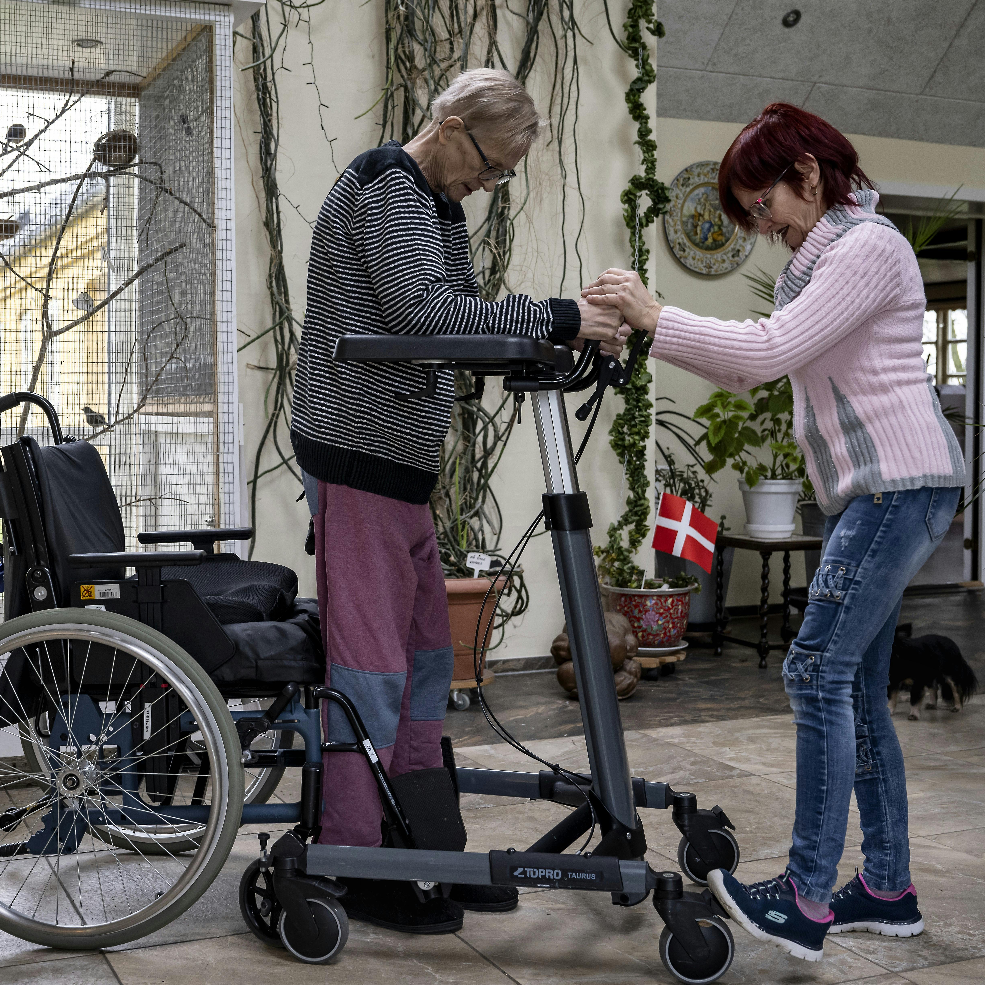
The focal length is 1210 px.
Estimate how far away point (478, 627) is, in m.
3.65
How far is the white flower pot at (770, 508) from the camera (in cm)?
456.2
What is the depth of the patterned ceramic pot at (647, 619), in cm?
402.0
